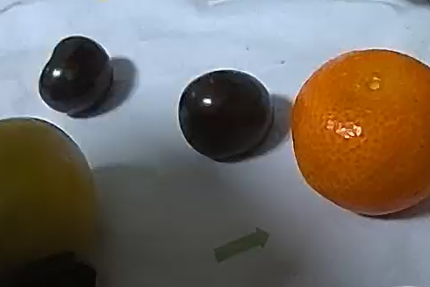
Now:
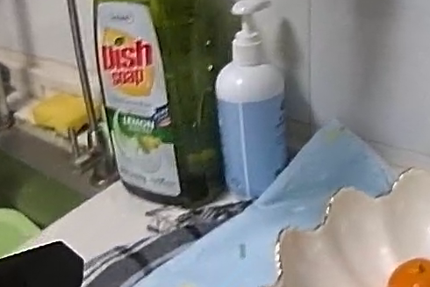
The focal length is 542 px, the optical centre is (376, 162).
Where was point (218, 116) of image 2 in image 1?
out of view
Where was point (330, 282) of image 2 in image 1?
out of view
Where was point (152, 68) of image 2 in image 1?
out of view
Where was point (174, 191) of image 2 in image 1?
out of view
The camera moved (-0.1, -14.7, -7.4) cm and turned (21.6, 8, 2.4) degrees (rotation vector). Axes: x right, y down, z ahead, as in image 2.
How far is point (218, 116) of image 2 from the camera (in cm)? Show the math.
In image 1: out of view, so can't triangulate
Estimated depth ≈ 47.0 cm
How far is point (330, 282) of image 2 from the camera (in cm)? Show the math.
In image 1: out of view, so can't triangulate
Estimated depth ≈ 37.3 cm
